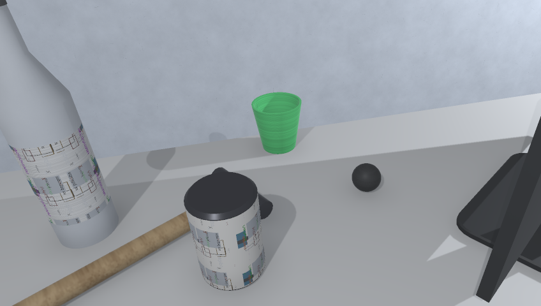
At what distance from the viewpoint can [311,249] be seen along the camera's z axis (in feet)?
1.465

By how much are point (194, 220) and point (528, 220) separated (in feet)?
0.861

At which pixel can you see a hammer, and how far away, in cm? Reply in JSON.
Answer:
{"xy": [120, 259], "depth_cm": 42.6}

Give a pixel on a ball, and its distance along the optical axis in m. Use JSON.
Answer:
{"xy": [366, 177], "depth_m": 0.504}

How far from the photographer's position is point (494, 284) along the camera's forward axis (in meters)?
0.226

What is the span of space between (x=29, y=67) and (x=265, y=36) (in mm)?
581

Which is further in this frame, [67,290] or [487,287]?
[67,290]

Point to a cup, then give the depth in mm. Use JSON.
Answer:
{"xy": [277, 124], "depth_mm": 584}

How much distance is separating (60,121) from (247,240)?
234 millimetres

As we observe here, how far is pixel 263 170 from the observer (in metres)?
0.588

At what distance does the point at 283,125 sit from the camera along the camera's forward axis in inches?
23.11

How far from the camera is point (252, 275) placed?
1.318 ft

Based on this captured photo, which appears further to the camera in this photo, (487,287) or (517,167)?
(517,167)

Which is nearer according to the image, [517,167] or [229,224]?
[229,224]

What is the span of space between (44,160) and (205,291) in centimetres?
22.4

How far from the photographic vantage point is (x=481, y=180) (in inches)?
20.91

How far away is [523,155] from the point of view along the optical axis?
1.831 feet

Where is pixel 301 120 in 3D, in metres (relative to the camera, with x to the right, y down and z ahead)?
(0.083, -0.088, 1.011)

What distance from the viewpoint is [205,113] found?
951mm

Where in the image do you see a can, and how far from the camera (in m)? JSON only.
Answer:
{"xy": [226, 229], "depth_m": 0.353}

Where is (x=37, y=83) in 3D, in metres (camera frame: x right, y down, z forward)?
(-0.235, -0.070, 0.379)
